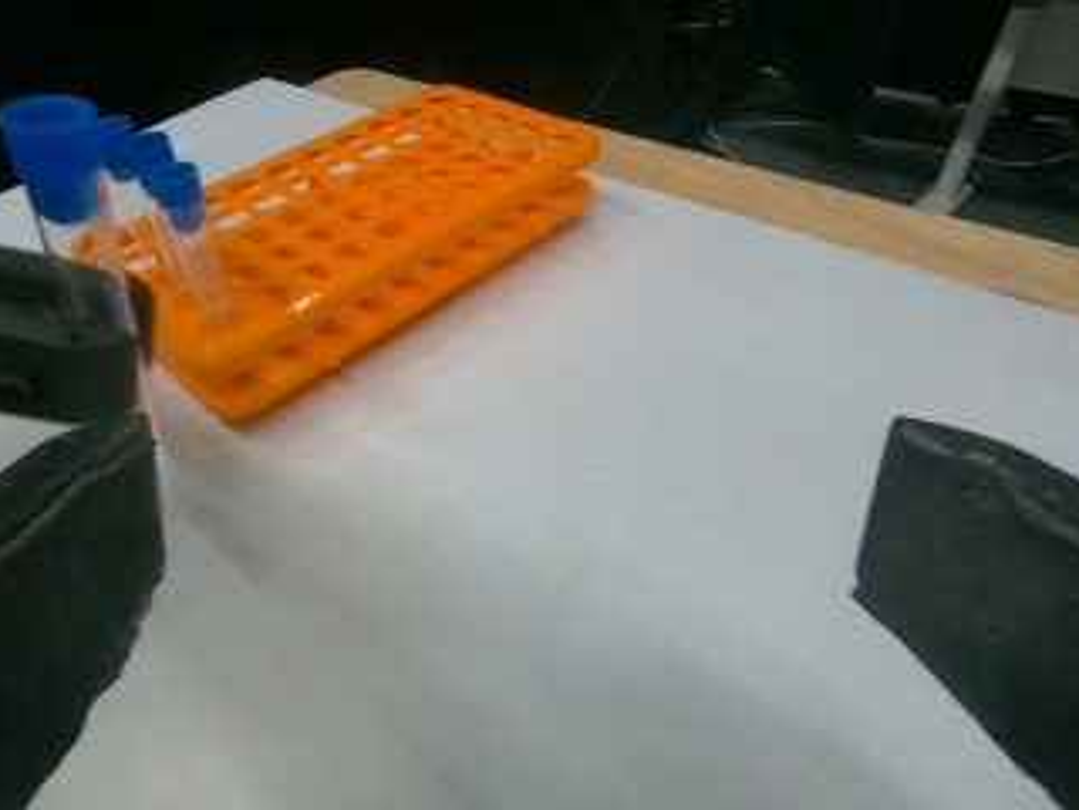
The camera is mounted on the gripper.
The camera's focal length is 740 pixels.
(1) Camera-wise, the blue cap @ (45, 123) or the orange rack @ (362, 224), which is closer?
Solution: the blue cap
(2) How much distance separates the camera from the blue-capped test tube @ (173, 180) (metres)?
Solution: 0.240 metres
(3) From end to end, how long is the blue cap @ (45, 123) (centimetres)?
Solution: 2.3 centimetres
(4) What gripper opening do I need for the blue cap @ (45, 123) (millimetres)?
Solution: 15 millimetres
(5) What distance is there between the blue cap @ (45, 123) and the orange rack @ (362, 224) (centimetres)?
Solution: 20.8 centimetres
